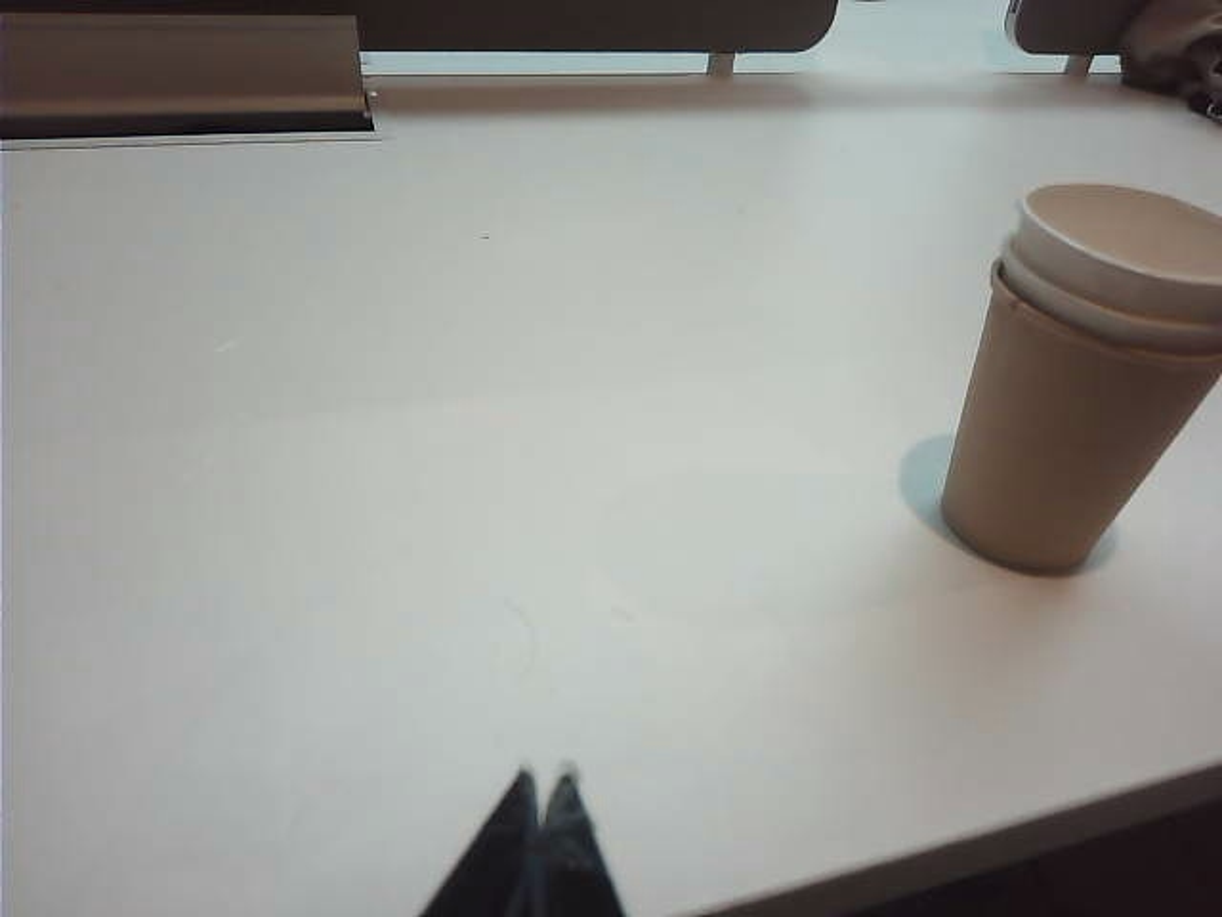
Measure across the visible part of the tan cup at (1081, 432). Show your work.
Physical size ≈ 12.9 cm
Endpoints: (1050, 570), (1136, 192)
Size in the image = √((1136 − 1050)² + (570 − 192)²) = 388 px
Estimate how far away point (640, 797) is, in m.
0.226
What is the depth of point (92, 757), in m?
0.224
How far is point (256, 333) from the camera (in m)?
0.392
